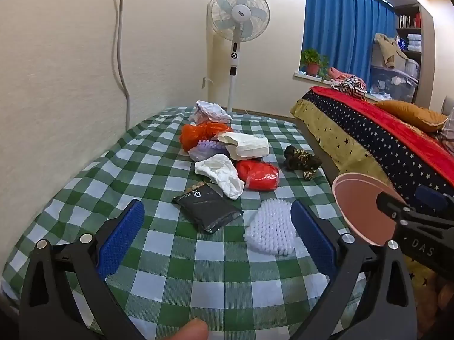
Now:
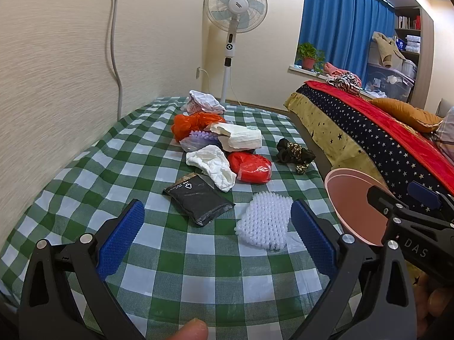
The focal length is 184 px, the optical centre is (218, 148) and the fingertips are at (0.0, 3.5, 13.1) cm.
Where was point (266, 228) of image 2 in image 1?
[274, 234]
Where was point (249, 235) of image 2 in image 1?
[258, 241]
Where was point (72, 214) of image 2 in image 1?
[82, 223]
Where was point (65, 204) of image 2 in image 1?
[76, 213]
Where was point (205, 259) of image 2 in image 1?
[214, 265]
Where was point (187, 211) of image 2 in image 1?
[196, 219]
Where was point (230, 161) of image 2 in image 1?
[238, 169]
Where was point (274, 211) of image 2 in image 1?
[282, 217]
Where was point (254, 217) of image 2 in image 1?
[262, 223]
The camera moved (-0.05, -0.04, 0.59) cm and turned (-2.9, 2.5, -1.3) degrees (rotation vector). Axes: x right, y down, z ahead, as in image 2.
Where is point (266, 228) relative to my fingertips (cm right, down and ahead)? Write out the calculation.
Same point in image 1: (274, 234)
Lens distortion: too large to triangulate
Estimated depth ≈ 20.4 cm
Right of the camera ≈ 5.8 cm
Down from the camera ≈ 9.7 cm
Offset = (right, down, depth) - fingertips = (5.8, 9.7, 20.4) - (0.0, 3.5, 13.1) = (5.8, 6.2, 7.3) cm
Is that point where the fingertips would close? no
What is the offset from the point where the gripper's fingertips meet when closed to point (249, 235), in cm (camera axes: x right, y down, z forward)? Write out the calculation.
Same point in image 1: (258, 241)
Lens distortion: too large to triangulate
Estimated depth ≈ 19.3 cm
Right of the camera ≈ 3.6 cm
Down from the camera ≈ 10.0 cm
Offset = (right, down, depth) - fingertips = (3.6, 10.0, 19.3) - (0.0, 3.5, 13.1) = (3.6, 6.5, 6.2) cm
Is that point where the fingertips would close? no
